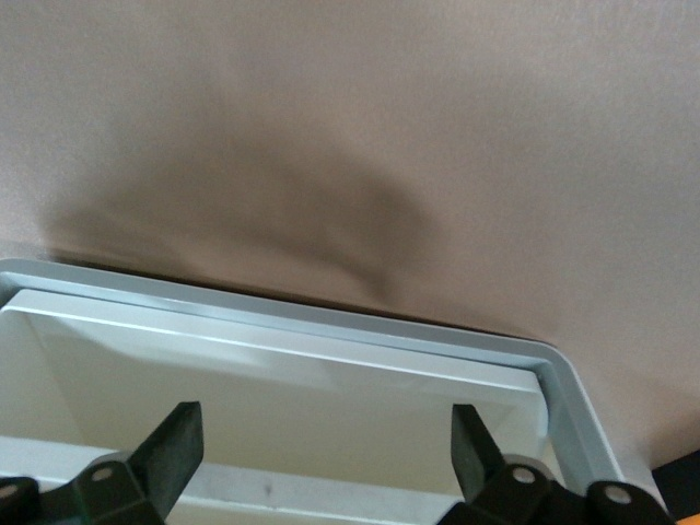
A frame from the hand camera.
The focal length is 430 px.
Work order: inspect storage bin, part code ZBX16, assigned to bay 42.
<question>Next: depth of the point at column 650, row 433 minus depth of the point at column 421, row 351. Round it.</question>
<answer>Approximately 0.05 m.</answer>
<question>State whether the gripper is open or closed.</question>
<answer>The gripper is open.</answer>
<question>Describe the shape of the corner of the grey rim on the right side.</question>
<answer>Rounded.</answer>
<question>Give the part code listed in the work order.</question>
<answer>The part code listed is ZBX16.</answer>
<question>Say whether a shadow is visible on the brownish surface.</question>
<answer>Yes, it is.</answer>
